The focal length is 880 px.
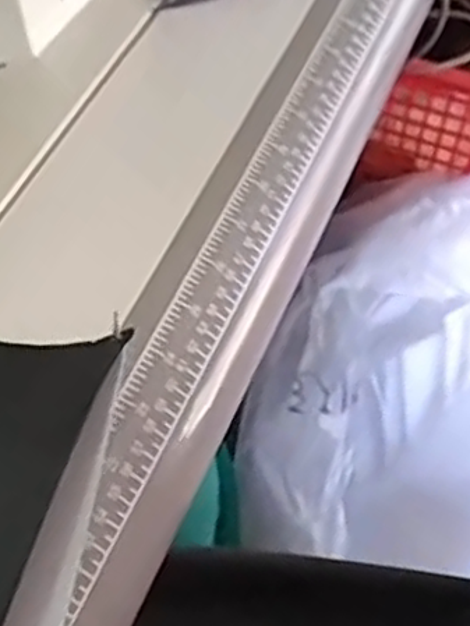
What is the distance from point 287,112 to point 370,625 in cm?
25.3

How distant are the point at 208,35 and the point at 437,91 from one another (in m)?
0.25

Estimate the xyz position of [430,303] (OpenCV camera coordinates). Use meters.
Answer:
(0.145, -0.006, 0.673)

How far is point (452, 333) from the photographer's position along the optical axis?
27.29 inches

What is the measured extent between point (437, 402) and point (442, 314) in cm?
6.8

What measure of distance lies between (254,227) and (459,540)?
433 millimetres

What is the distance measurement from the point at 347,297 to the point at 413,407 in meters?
0.11

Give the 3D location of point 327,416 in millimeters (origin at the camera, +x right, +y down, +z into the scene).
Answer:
(65, 74, 632)

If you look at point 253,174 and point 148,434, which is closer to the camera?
point 148,434

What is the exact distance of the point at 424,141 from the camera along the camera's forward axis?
714mm

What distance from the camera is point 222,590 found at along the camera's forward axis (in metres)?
0.45

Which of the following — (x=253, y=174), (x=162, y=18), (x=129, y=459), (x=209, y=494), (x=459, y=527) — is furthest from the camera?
(x=459, y=527)

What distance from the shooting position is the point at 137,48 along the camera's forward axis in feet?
1.48

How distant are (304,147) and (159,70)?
9.0 cm

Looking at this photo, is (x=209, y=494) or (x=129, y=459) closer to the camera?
(x=129, y=459)

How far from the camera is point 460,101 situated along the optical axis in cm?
67.2

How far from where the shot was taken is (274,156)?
411 mm

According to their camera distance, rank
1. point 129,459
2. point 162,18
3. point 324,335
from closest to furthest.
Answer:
point 129,459 → point 162,18 → point 324,335

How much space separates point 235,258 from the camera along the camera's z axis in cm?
37.8

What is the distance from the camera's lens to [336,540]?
0.65 metres

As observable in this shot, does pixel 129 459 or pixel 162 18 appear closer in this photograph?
pixel 129 459

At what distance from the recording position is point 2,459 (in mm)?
305

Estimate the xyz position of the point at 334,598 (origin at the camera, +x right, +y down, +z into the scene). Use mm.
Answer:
(50, 145, 444)
